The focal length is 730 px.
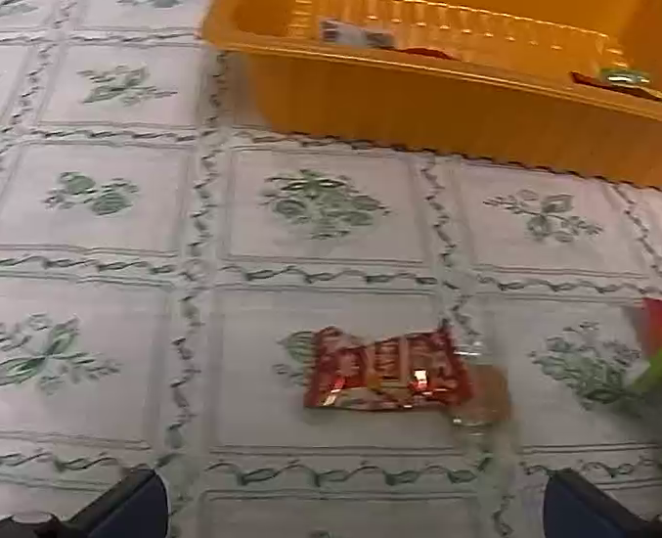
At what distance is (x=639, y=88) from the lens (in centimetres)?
39.0

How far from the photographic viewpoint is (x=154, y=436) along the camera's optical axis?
22.4 centimetres

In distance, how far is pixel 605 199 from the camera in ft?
1.116

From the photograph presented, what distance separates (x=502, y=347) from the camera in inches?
10.49

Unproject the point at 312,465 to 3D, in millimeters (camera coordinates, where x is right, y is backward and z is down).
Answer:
(-6, -224, 61)

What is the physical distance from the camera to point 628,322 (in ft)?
0.930

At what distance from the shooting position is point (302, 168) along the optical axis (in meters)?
0.329

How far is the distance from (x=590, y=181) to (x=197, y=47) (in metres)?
0.224

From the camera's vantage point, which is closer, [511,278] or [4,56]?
[511,278]

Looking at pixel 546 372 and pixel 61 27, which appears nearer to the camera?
pixel 546 372

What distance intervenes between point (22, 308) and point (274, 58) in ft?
0.473

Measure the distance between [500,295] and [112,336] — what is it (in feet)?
0.490

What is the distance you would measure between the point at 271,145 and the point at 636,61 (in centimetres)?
25.3

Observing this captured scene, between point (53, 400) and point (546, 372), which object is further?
point (546, 372)

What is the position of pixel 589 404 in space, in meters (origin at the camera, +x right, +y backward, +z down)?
(0.094, -0.251, 0.049)

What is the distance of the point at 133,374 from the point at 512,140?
20.1 cm

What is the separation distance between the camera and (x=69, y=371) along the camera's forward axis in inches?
9.39

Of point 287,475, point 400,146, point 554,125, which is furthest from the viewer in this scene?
point 400,146

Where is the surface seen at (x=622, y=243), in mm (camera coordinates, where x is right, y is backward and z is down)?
(134, -318, -13)

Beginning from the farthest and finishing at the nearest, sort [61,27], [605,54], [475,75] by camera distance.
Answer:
[605,54] > [61,27] > [475,75]

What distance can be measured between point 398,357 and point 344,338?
21 millimetres

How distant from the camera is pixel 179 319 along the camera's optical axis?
10.26 inches

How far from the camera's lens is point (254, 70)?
1.017 ft
